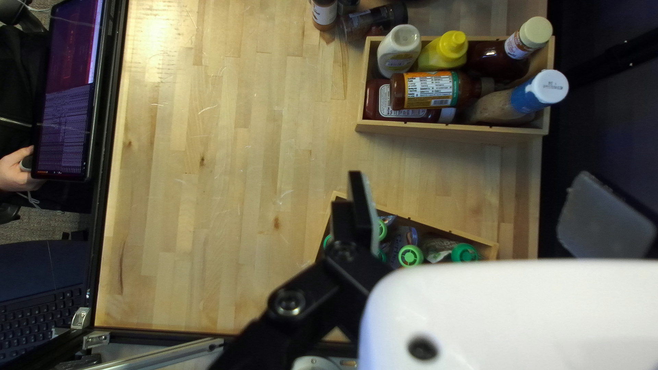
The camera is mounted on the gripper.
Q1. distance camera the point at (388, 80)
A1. Roughly 58.8 cm.

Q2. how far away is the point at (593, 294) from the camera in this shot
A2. 8.0 cm.

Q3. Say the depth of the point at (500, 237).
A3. About 63.0 cm.

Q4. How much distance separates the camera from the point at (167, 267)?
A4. Around 63.2 cm.

